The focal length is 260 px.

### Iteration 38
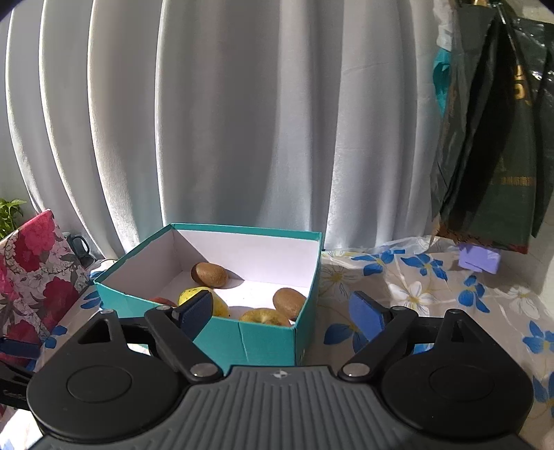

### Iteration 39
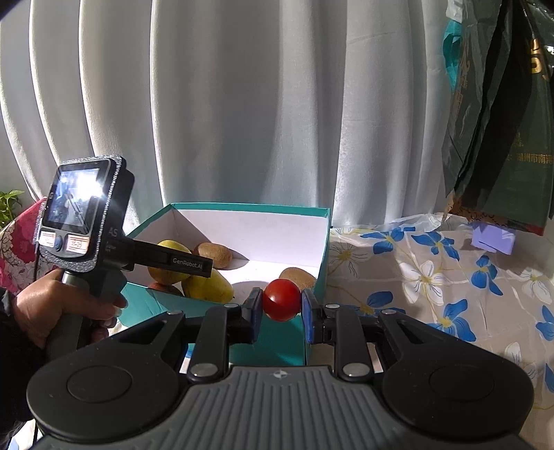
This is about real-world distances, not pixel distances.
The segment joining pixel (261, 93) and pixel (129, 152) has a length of 27 cm.
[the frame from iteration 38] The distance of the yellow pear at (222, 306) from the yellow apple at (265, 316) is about 8 cm.
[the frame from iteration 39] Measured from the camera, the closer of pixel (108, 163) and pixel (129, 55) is pixel (108, 163).
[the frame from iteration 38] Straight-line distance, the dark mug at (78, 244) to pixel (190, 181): 39 cm.
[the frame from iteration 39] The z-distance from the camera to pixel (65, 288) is 13 cm.
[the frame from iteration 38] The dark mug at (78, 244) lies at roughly 53 cm from the camera.
